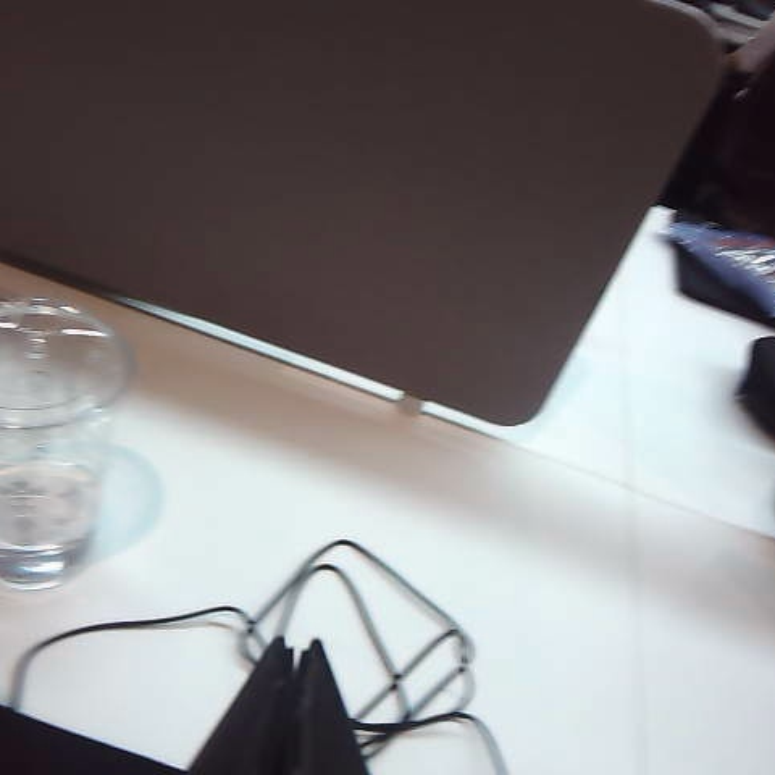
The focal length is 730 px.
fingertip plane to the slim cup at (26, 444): 0.211 meters
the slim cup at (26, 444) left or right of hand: left
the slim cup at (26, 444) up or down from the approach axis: down
